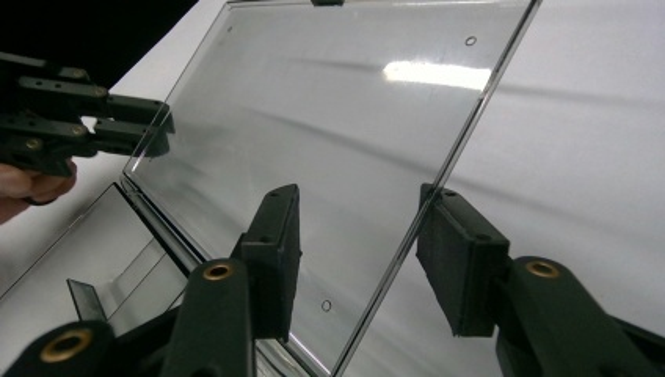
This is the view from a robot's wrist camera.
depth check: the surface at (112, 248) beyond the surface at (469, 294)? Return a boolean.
true
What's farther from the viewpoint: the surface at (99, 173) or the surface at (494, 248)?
Of the pair the surface at (99, 173) and the surface at (494, 248), the one farther out is the surface at (99, 173).
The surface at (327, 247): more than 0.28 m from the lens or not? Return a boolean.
false
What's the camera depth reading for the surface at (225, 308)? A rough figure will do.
Relative to the camera, the surface at (225, 308) sits at a depth of 0.06 m.
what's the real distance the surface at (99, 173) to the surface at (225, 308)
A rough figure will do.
The surface at (99, 173) and the surface at (225, 308) are 0.34 m apart.
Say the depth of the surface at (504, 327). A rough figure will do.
Judging by eye, the surface at (504, 327) is 0.07 m from the camera.
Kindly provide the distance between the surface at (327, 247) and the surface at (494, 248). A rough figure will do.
The straight-line distance between the surface at (327, 247) and the surface at (494, 248) is 0.10 m.
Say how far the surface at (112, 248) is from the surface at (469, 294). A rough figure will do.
The distance of the surface at (112, 248) from the surface at (469, 294) is about 0.22 m.
